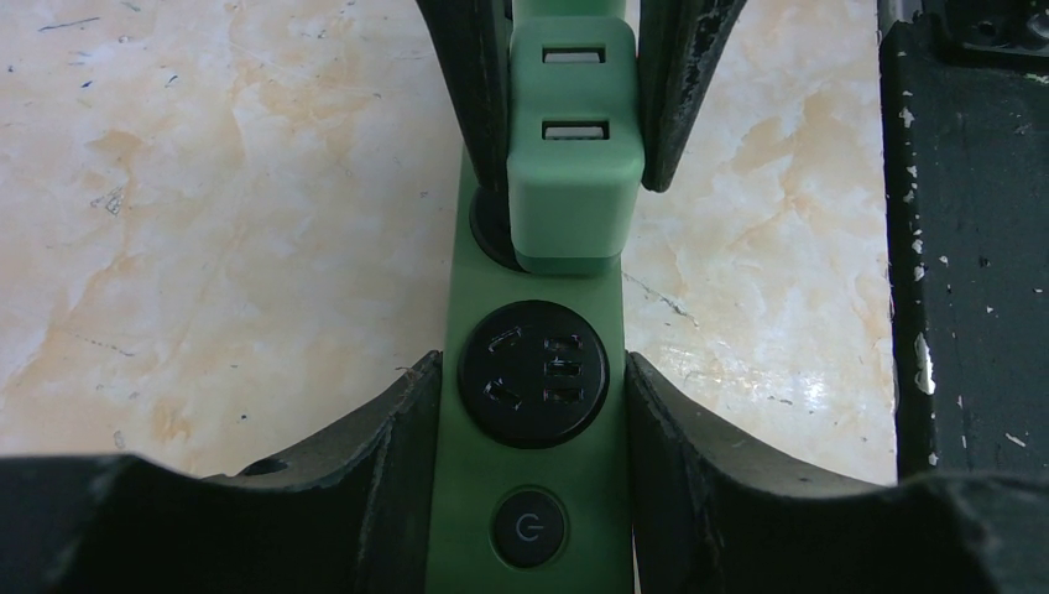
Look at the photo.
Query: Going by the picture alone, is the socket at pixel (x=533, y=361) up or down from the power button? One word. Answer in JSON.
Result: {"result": "up"}
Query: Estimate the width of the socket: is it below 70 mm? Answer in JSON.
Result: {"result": true}
